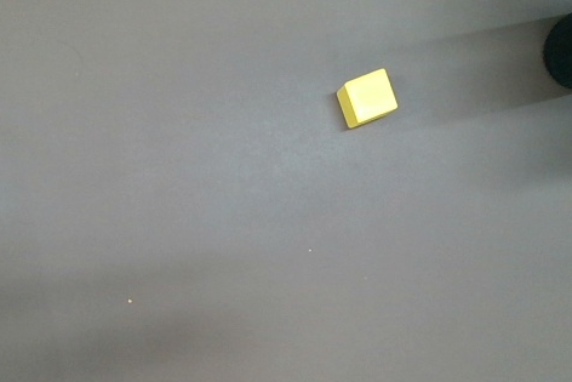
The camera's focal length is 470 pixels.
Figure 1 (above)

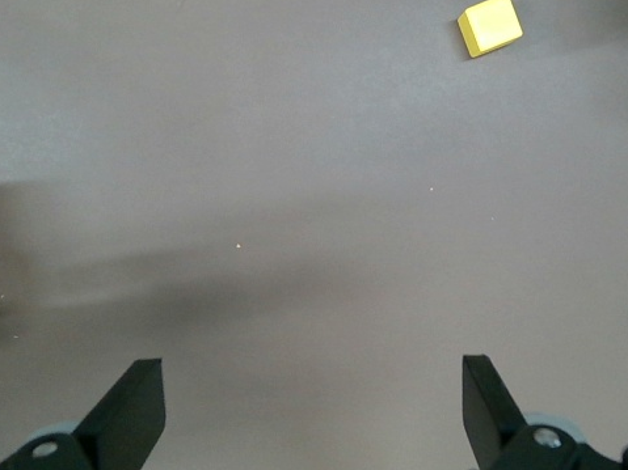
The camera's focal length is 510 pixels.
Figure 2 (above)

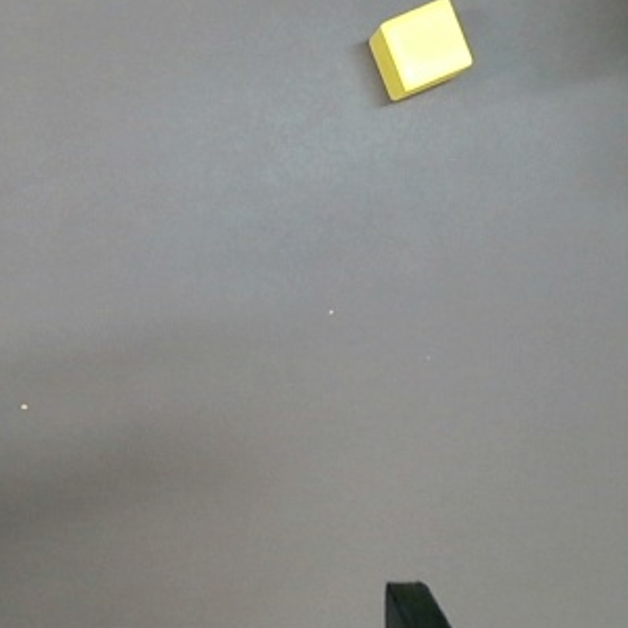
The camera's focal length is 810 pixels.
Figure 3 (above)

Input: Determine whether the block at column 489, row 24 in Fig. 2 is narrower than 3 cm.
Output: No.
